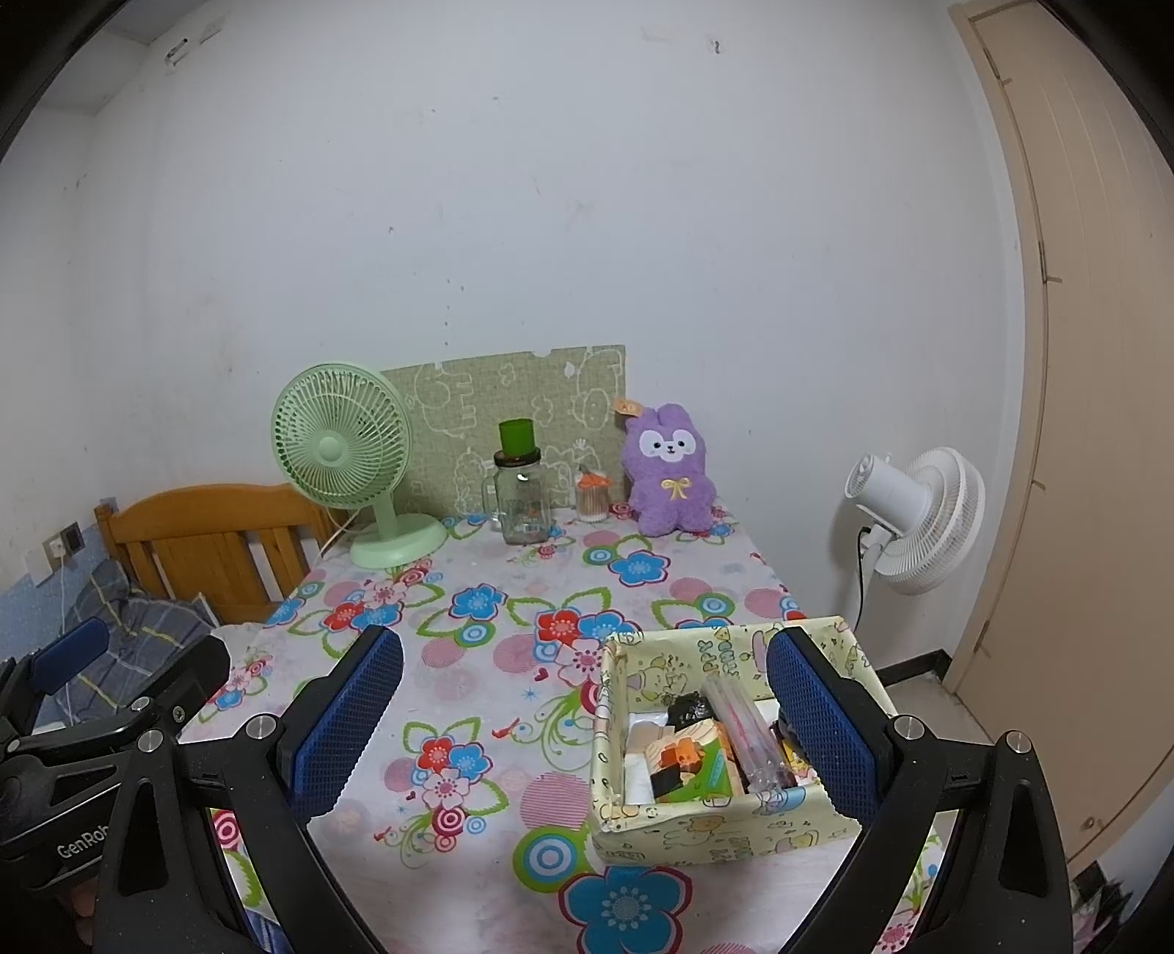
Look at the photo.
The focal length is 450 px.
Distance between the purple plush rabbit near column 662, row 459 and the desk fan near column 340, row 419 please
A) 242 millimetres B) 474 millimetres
B
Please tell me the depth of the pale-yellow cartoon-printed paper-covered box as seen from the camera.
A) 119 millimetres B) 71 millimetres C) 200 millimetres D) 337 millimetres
D
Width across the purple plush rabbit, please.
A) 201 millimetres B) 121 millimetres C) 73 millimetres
B
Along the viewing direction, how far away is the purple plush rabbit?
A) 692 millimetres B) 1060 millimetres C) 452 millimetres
A
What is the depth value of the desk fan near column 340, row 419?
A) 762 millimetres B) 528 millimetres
B
